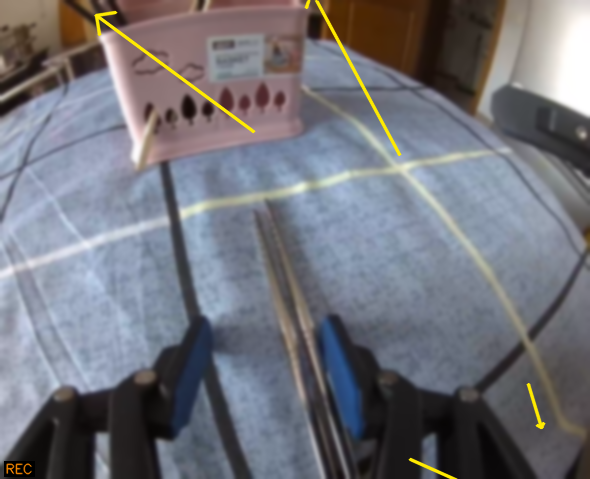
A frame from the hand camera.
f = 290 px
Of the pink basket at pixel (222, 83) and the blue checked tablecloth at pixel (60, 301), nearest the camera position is the blue checked tablecloth.
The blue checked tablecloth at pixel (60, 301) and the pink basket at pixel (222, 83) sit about 17 cm from each other.
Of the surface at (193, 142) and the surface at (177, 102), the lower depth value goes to the surface at (177, 102).
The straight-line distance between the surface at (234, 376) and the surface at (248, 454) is 3 cm.
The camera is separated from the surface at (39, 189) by 17 cm.
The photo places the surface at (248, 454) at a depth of 9 cm.
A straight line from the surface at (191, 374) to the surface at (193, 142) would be 17 cm long.
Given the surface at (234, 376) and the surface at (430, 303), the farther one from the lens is the surface at (430, 303).
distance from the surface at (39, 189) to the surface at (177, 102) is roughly 14 cm
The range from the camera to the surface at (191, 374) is 8 cm.
